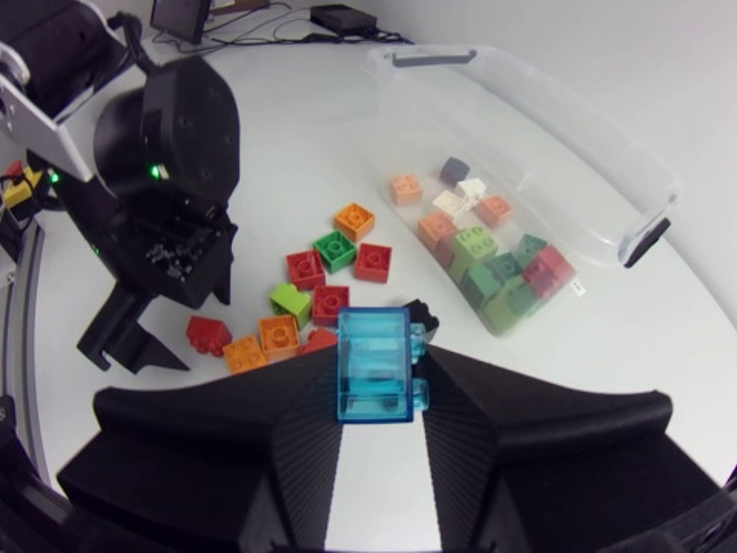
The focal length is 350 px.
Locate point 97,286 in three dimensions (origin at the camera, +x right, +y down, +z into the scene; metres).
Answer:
(-0.314, 0.016, 0.315)

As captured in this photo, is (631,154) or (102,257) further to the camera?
(631,154)

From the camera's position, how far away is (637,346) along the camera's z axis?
31.1cm

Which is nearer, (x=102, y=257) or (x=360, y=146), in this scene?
(x=102, y=257)

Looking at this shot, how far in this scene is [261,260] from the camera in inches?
13.83

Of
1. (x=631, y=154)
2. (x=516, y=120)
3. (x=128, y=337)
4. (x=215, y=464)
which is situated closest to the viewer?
(x=215, y=464)

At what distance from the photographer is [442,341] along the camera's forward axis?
1.021 ft

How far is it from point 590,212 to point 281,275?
0.328 m

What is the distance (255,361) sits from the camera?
10.56 inches

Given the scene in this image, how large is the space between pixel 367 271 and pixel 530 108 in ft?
0.844

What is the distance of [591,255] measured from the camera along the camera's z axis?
0.161 m

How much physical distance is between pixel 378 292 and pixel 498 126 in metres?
0.249

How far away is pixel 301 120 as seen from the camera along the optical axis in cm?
51.5

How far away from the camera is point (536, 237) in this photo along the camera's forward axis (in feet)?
0.692

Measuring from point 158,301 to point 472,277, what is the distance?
0.312 meters

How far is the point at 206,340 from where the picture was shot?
0.870 feet

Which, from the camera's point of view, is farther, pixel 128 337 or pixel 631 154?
pixel 631 154

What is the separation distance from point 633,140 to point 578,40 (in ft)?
1.177

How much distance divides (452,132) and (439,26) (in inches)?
27.82

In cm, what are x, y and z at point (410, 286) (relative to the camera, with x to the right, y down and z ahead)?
(4.2, 1.0, 34.5)

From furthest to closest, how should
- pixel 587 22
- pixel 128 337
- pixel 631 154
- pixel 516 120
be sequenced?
pixel 587 22, pixel 516 120, pixel 631 154, pixel 128 337

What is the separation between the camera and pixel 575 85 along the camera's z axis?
479 millimetres

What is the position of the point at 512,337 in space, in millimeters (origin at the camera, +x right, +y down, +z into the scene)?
(139, 60, 316)
